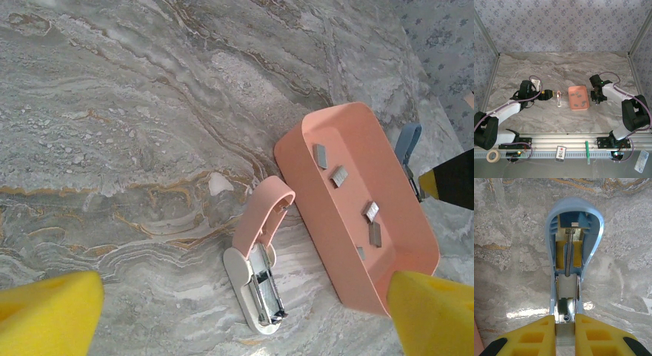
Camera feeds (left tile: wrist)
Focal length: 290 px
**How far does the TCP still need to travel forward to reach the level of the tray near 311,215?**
5.6 in

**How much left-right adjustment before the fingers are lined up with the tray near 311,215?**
right: 2.3 in

